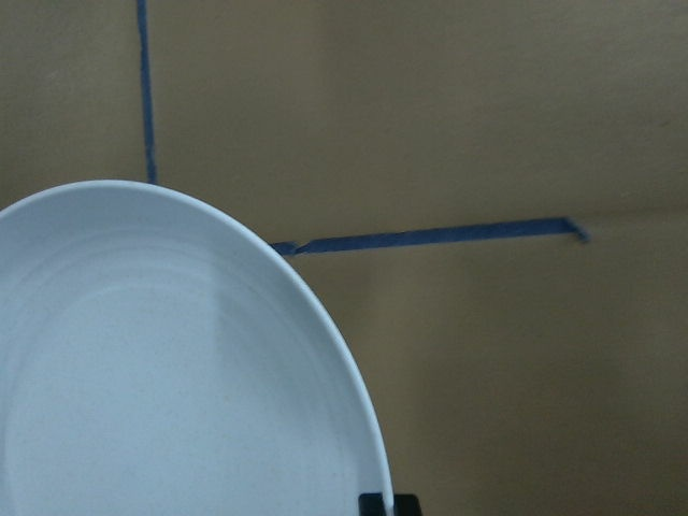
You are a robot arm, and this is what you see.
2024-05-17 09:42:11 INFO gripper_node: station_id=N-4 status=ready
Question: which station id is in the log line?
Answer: The station id is N-4.

Question: How far away from the viewer does the spot at x=595, y=59 sit? I need it in mm. Roughly is fine.
Answer: 292 millimeters

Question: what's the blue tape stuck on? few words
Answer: the brown surface

Question: The spot at x=242, y=359 — depth? I need it in mm. Roughly is fine.
Answer: 179 millimeters

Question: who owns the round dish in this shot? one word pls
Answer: Unknown

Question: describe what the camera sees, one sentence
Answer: A pale round plate fills the lower left of a dim view, over a brown surface marked with strips of blue tape, with a small dark tip at the bottom edge.

Question: Estimate the camera's range to the spot at x=181, y=225. I need it in mm. Roughly is fine.
Answer: 181 millimeters

Question: Camera distance of the blue plate at pixel x=162, y=376? I need it in mm. Roughly is fine.
Answer: 187 millimeters

